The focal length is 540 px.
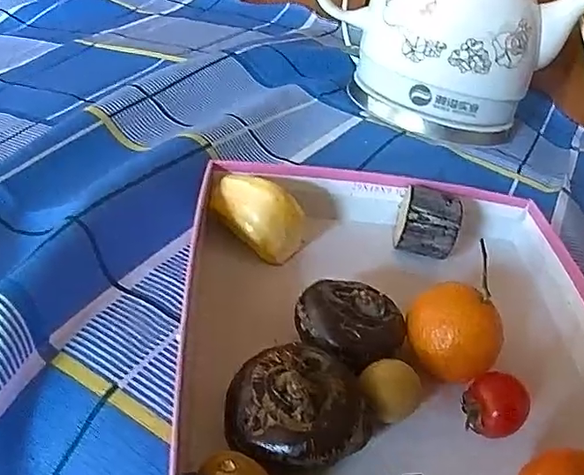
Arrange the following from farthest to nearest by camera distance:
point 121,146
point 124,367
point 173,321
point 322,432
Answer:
point 121,146 → point 173,321 → point 124,367 → point 322,432

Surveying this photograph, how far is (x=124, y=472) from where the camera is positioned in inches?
6.68

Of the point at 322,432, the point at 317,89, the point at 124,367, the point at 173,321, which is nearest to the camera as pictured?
the point at 322,432

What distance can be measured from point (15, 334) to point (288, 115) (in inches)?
10.75

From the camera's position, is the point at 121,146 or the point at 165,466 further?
the point at 121,146

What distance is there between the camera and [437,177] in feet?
1.214

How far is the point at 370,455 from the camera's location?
0.183 metres

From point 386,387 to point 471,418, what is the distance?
0.037 m

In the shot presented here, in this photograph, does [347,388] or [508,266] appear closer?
[347,388]

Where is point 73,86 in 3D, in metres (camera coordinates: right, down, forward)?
(-0.188, -0.138, 0.437)

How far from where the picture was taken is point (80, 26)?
0.593 meters

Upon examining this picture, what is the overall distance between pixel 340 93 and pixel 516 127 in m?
0.177

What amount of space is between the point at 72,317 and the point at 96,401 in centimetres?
4.6

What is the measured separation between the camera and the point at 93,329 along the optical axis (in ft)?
0.709

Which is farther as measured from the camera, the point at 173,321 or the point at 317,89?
the point at 317,89

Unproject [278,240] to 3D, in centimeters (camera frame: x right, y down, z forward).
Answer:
(-0.6, 0.1, 25.7)

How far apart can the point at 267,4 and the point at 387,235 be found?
0.501 metres

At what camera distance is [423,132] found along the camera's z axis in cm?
43.3

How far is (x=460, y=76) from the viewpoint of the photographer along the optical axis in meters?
0.399

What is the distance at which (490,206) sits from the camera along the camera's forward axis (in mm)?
301

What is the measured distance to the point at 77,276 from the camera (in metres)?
0.225

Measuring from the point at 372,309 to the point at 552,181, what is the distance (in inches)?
10.19

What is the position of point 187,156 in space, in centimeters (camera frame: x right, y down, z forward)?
(-6.0, -4.8, 30.7)
